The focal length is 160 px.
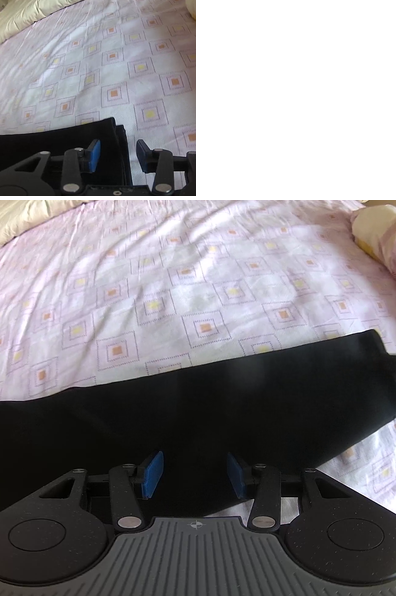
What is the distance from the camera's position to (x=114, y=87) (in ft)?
0.766

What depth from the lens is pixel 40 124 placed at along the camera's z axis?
26.0cm

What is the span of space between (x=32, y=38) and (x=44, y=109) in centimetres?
34.1

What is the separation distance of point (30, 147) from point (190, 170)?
21.3 cm

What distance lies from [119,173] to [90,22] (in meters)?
0.364

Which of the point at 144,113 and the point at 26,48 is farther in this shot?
the point at 26,48

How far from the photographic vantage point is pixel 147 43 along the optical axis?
10.18 inches

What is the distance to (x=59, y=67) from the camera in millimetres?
325

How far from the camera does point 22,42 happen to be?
52.2 centimetres

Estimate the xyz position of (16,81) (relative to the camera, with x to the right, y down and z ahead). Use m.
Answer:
(-0.218, -0.046, 0.376)

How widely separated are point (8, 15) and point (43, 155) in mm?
947

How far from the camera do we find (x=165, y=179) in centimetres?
5.7

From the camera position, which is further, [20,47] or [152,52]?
[20,47]

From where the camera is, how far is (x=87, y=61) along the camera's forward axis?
0.971 ft

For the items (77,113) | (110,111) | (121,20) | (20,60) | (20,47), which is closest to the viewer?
(110,111)

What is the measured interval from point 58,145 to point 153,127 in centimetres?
12.2

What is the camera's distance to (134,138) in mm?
182

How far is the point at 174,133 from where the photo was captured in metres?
0.163

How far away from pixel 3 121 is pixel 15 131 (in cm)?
6.6

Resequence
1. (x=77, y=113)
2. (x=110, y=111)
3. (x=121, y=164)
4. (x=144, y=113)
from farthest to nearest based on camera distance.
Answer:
(x=77, y=113)
(x=110, y=111)
(x=144, y=113)
(x=121, y=164)

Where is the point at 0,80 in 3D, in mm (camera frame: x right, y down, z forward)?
(-304, -56, 422)

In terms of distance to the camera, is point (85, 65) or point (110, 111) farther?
point (85, 65)

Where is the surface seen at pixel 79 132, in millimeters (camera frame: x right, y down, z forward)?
(-23, 42, 189)
